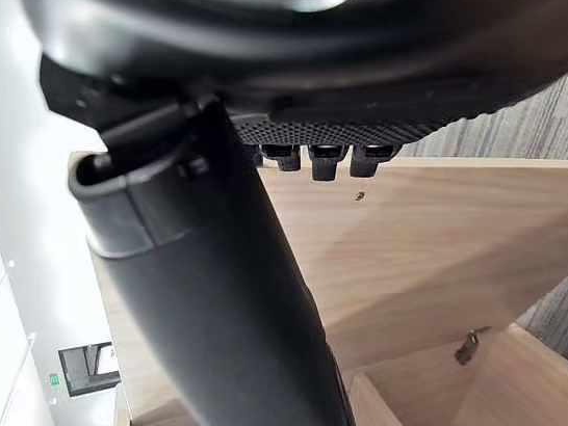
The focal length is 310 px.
[request] What distance separates the point at (243, 124) from the camera? Measure in cm.
[reply] 7.2 centimeters.
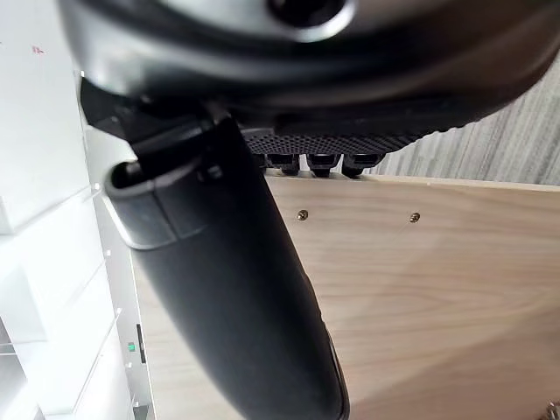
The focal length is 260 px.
[request] What distance separates the point at (94, 92) from the camera? Measure in cm.
[reply] 5.1 centimeters.
